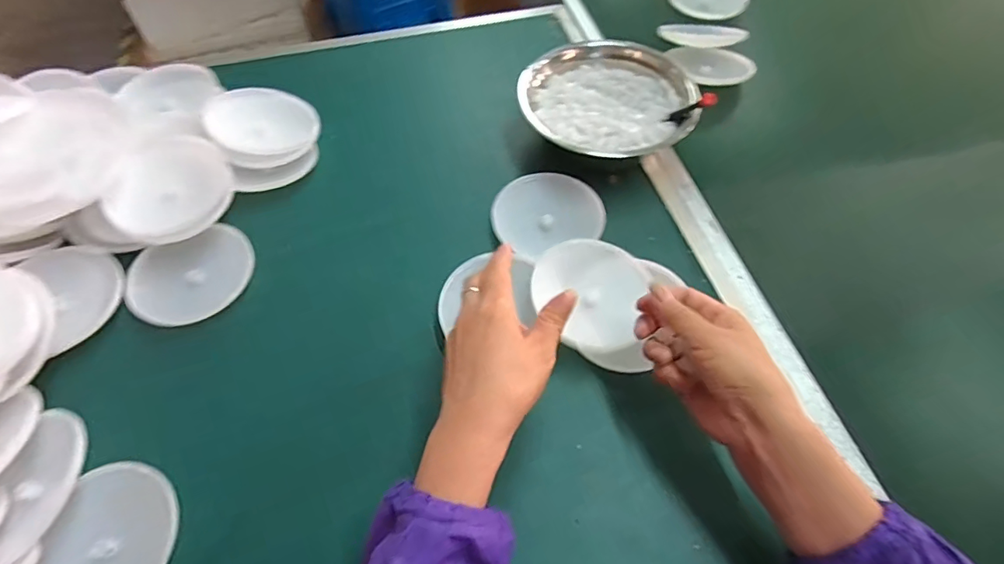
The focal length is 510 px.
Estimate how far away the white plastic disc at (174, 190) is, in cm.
50.4
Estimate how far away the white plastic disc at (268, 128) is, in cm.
57.0
